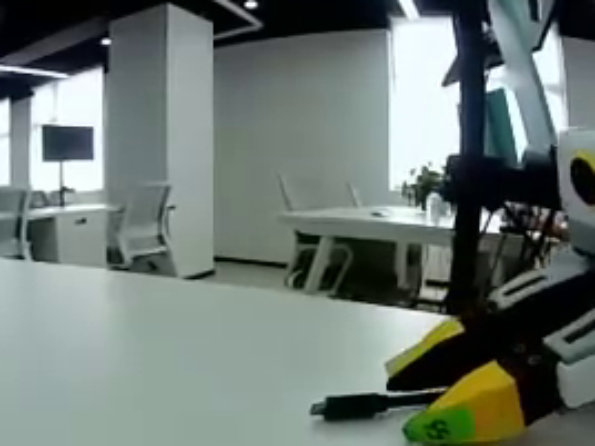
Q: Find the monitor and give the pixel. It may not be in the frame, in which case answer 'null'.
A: (67, 143)
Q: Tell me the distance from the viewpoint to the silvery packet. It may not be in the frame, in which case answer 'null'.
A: null
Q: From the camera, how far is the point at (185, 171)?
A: 398 cm.
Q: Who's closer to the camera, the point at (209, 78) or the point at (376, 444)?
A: The point at (376, 444).
